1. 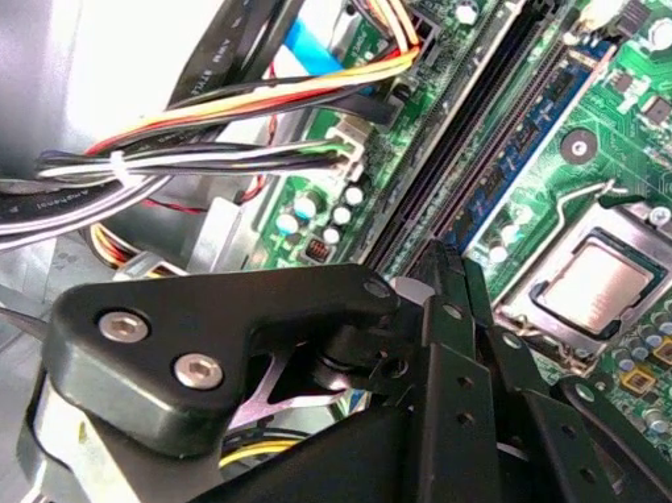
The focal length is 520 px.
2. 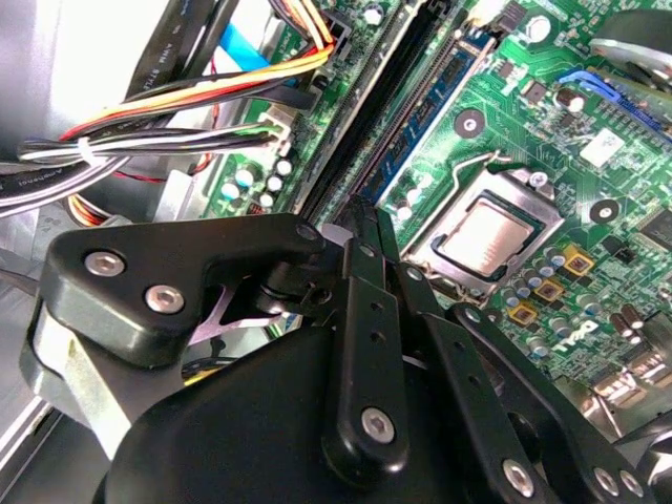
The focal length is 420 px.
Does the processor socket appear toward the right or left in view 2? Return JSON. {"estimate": "right"}
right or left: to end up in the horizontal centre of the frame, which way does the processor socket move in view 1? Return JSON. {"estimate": "left"}
